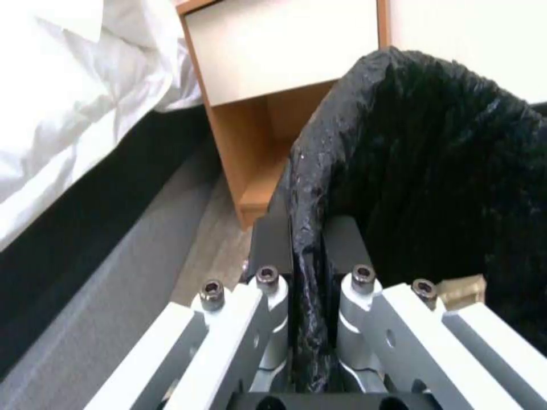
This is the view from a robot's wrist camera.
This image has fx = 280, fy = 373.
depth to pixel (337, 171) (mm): 130
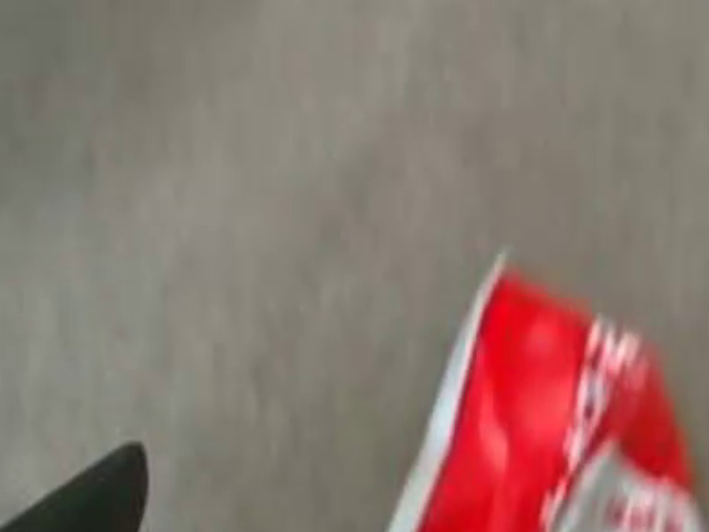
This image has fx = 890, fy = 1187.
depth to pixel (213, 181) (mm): 312
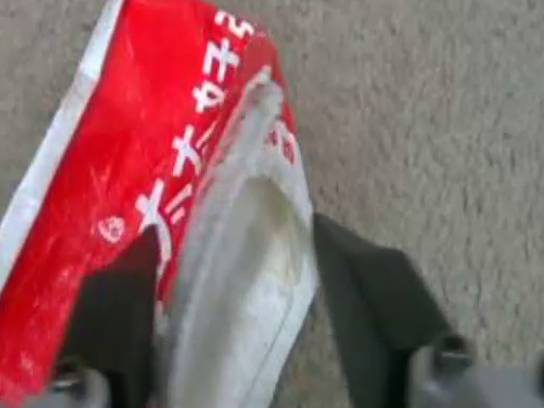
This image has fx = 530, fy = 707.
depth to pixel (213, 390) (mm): 141
